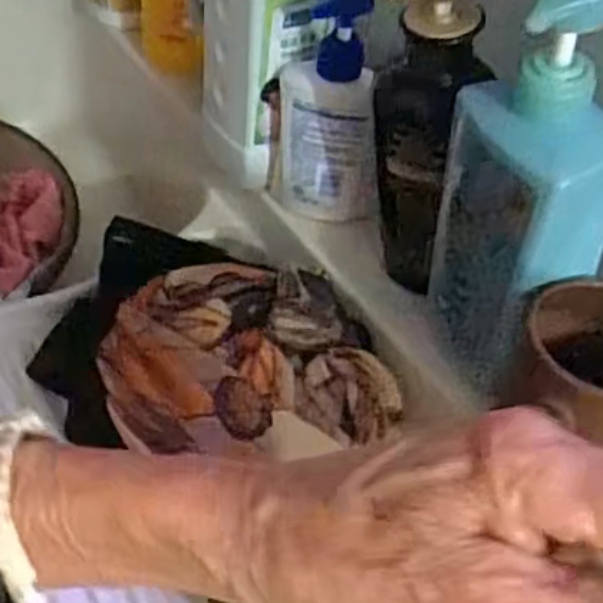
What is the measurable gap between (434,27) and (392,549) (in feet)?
1.16

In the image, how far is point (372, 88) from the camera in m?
0.58

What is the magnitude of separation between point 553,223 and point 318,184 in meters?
0.23

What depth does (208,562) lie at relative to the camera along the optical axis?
0.730 ft

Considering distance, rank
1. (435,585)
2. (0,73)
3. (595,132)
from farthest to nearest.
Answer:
(0,73) > (595,132) > (435,585)

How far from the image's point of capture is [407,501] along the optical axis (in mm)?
207

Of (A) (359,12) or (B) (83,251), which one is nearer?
(A) (359,12)

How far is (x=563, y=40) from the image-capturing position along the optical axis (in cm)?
42.9

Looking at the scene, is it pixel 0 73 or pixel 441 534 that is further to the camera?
pixel 0 73

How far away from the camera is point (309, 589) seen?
0.689ft

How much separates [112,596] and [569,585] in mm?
370

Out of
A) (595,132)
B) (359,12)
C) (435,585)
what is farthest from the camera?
(359,12)

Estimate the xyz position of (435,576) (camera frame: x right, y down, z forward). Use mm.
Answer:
(29, 60, 202)

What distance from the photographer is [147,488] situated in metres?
0.23

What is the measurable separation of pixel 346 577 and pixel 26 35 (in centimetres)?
82.8

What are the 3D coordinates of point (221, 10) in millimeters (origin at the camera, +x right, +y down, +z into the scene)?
(-57, -209, 640)

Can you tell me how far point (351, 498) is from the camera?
0.21 meters

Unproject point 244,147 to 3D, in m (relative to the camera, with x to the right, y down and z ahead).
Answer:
(-0.043, -0.116, 0.675)

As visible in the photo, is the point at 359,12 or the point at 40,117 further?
the point at 40,117

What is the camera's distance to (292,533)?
8.44 inches

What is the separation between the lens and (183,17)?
751mm

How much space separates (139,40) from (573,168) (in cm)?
52.0

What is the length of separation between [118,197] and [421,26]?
1.700 feet
